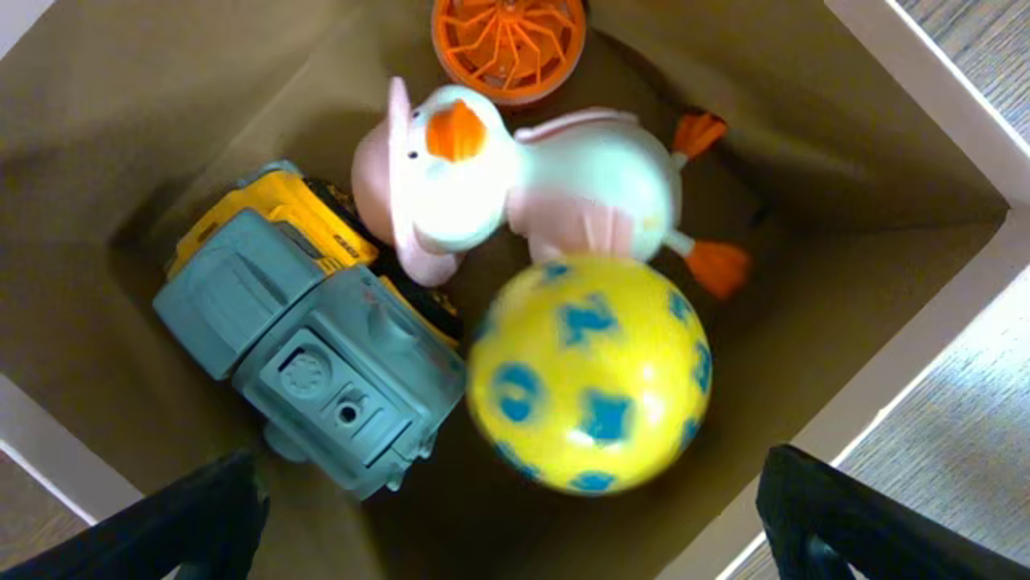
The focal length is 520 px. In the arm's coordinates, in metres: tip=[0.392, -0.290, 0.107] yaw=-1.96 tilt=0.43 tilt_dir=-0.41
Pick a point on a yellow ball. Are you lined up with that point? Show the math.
Yellow ball: pixel (591, 356)
Where the gripper would land: (513, 426)
Error right in the image ≈ 0.019 m
Error up in the image ≈ 0.017 m
Image right, in the arm's axes = (cos(yaw), sin(yaw)) = (cos(-1.96), sin(-1.96)) = (-0.379, -0.925)
Image up, in the arm's axes = (-sin(yaw), cos(yaw)) = (0.925, -0.379)
Move = error right × image right + error up × image up = 0.019 × (-0.379, -0.925) + 0.017 × (0.925, -0.379) = (0.009, -0.024) m
New position = tip + move = (0.392, -0.290) + (0.009, -0.024) = (0.401, -0.314) m
Distance to move = √(0.009² + (-0.024)²) = 0.026 m
Lined up (within 0.02 m)? 0.026 ≥ 0.02, so no
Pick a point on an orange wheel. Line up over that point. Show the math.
Orange wheel: pixel (506, 41)
Where the gripper would land: (513, 426)
Error right in the image ≈ -0.003 m
Error up in the image ≈ 0.112 m
Image right, in the arm's axes = (cos(yaw), sin(yaw)) = (cos(-1.96), sin(-1.96)) = (-0.379, -0.925)
Image up, in the arm's axes = (-sin(yaw), cos(yaw)) = (0.925, -0.379)
Move = error right × image right + error up × image up = -0.003 × (-0.379, -0.925) + 0.112 × (0.925, -0.379) = (0.105, -0.040) m
New position = tip + move = (0.392, -0.290) + (0.105, -0.040) = (0.497, -0.330) m
Distance to move = √(0.105² + (-0.040)²) = 0.112 m
Lined up to begin with (within 0.02 m)? 0.112 ≥ 0.02, so no
